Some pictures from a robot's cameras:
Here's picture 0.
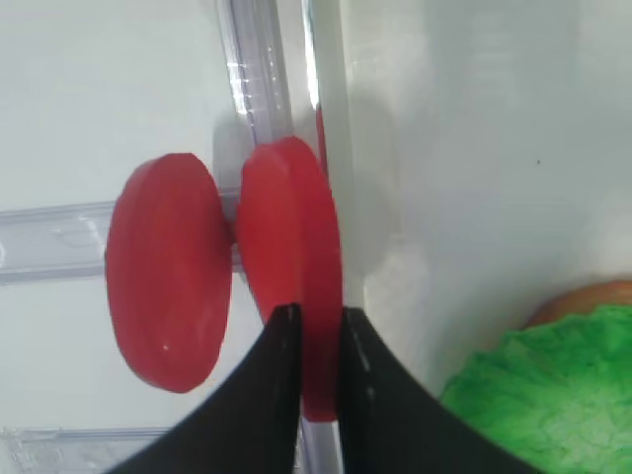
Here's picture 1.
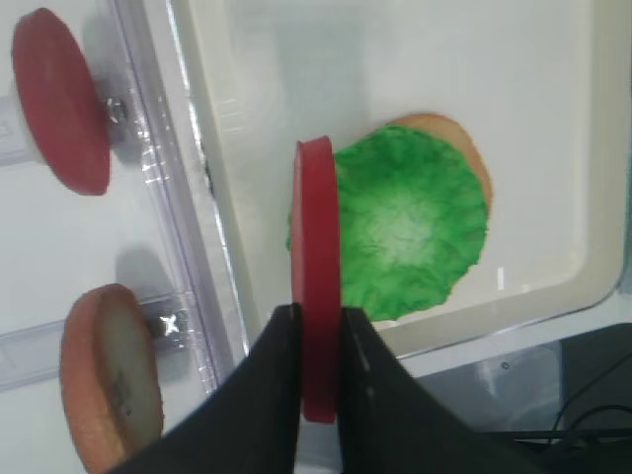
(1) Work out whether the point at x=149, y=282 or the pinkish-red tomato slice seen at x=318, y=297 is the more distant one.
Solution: point at x=149, y=282
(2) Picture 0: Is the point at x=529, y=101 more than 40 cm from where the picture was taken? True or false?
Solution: false
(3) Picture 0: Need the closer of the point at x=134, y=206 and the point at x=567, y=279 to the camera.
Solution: point at x=134, y=206
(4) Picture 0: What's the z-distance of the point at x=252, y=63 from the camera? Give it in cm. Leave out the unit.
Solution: 18
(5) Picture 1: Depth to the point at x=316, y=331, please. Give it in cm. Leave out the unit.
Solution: 10
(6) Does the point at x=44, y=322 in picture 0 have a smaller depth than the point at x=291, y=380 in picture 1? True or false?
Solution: false
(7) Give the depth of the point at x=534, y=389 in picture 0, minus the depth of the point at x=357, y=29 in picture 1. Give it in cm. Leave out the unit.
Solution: -7
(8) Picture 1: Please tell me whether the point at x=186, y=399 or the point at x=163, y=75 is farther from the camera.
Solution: point at x=186, y=399
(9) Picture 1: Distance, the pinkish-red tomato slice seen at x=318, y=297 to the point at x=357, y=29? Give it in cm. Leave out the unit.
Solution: 21
